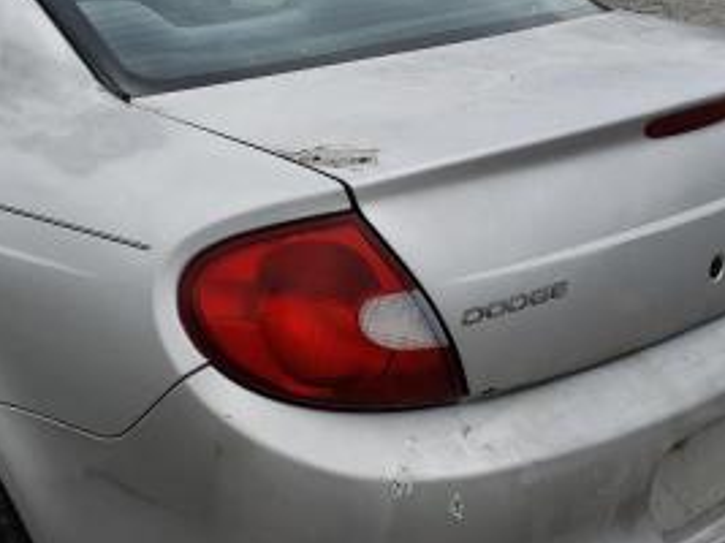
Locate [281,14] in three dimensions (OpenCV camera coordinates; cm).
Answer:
(-15, -47, 242)

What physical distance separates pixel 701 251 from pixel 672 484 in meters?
0.35

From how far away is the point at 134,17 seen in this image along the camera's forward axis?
2.23m

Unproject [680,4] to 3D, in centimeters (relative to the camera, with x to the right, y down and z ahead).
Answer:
(243, -208, 1063)

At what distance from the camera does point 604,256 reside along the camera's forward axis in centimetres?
192

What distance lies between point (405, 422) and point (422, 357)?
0.29 feet

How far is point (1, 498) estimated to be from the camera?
1.97 m

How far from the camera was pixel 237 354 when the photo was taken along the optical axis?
1708 mm

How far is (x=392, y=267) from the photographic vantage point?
1.73m

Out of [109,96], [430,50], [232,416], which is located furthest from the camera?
[430,50]

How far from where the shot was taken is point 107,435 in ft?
5.81

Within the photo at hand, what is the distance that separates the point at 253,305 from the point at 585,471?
52 cm

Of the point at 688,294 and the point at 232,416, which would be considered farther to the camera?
the point at 688,294

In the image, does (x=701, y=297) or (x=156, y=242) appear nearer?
(x=156, y=242)

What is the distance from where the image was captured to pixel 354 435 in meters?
1.72

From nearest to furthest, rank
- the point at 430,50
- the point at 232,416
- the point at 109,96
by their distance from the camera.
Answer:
the point at 232,416, the point at 109,96, the point at 430,50

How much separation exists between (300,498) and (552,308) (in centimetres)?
44

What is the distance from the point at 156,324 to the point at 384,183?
355 millimetres

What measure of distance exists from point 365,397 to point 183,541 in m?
0.31

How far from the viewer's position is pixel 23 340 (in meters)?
1.84

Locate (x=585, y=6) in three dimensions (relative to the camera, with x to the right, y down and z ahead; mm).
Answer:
(466, -564, 2884)

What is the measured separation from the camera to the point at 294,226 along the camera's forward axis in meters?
1.73

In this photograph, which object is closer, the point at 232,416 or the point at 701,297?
the point at 232,416
